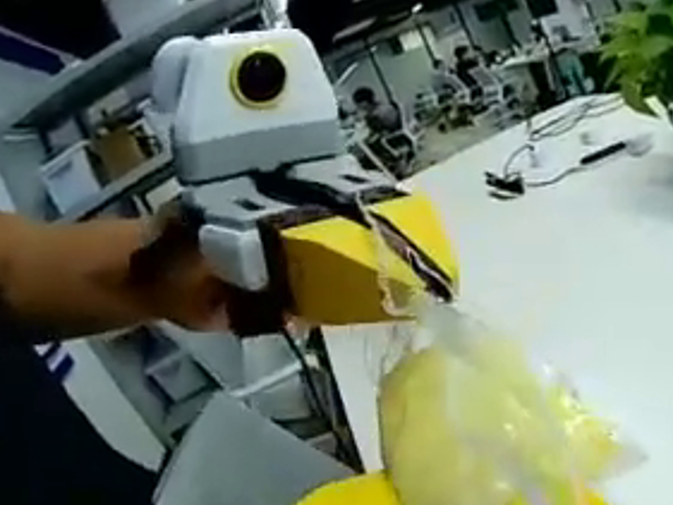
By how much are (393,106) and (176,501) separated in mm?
5816

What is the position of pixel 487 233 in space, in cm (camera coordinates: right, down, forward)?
(27.3, -3.5, 88.7)

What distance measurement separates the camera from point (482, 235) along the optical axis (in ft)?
2.92

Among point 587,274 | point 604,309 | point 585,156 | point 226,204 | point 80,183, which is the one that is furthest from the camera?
point 80,183

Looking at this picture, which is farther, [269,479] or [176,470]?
[269,479]

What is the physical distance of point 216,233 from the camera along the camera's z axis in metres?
0.18

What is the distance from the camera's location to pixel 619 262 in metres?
0.56

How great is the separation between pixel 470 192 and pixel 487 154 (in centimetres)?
35.6

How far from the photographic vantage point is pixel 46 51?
115.40 inches

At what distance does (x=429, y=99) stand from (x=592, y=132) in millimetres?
4828

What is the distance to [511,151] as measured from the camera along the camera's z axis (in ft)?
4.49

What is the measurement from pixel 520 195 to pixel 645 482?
784 millimetres

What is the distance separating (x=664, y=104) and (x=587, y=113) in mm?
877

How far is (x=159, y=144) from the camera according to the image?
2104mm

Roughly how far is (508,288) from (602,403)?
0.953ft

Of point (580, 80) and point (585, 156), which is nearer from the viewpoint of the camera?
point (585, 156)

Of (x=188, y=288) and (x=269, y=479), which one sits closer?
(x=188, y=288)

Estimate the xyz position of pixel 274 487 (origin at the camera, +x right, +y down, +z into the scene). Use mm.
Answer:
(-58, 187, 376)

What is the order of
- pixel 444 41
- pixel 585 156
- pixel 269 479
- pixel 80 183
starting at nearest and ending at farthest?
pixel 269 479, pixel 585 156, pixel 80 183, pixel 444 41

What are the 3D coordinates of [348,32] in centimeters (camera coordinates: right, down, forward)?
(5.1, -268.0, 577.5)

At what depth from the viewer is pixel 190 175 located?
21.7 centimetres

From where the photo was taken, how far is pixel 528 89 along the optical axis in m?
5.14

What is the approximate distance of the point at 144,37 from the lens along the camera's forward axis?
6.370 ft
